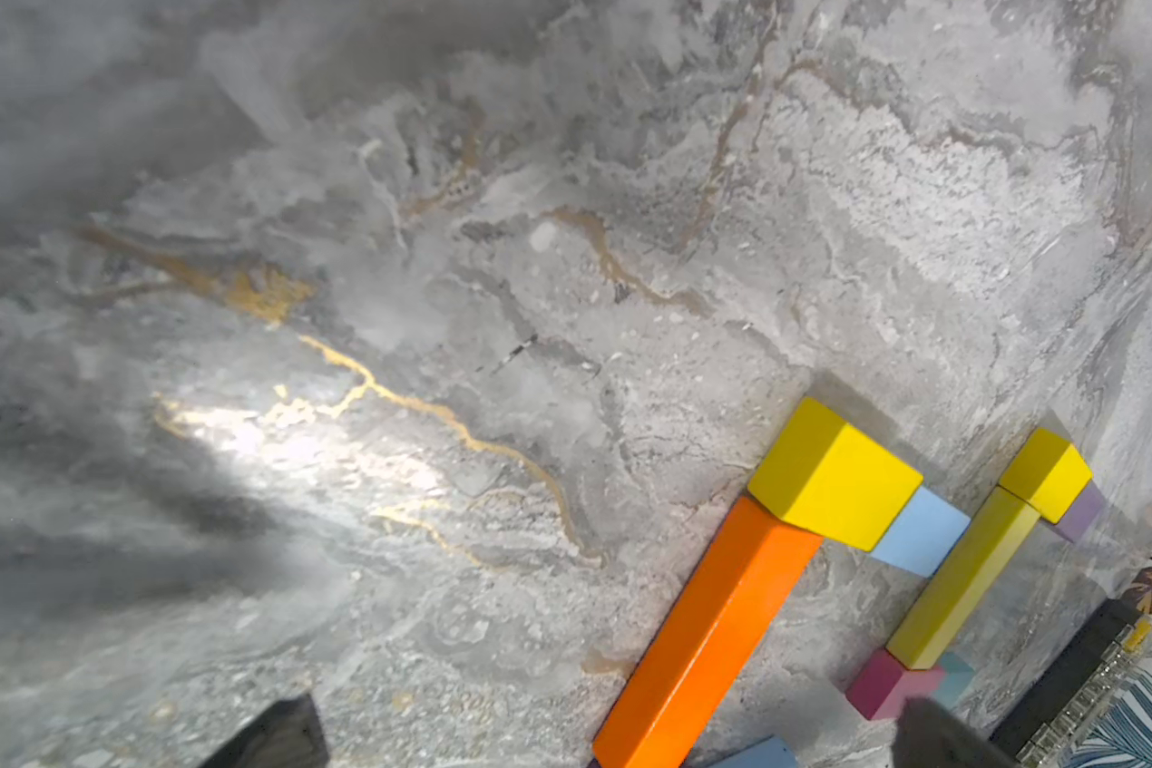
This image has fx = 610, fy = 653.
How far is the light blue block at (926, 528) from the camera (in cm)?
20.8
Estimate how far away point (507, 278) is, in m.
0.105
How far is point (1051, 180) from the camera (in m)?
0.186
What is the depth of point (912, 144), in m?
0.145
